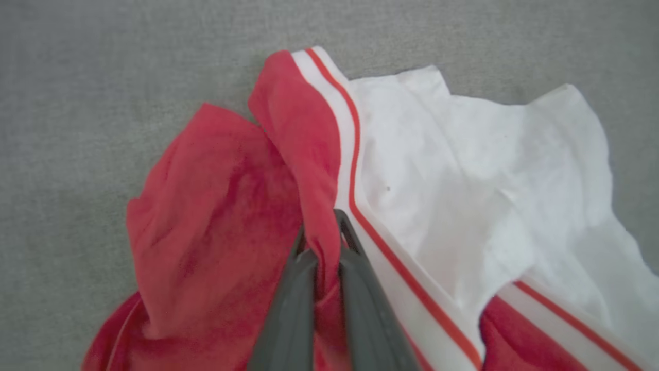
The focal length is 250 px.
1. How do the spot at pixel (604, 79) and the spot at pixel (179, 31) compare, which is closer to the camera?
The nearer one is the spot at pixel (179, 31).
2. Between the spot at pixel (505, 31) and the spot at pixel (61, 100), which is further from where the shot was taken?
The spot at pixel (505, 31) is deeper.
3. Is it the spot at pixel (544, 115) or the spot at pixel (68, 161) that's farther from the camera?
That's the spot at pixel (544, 115).
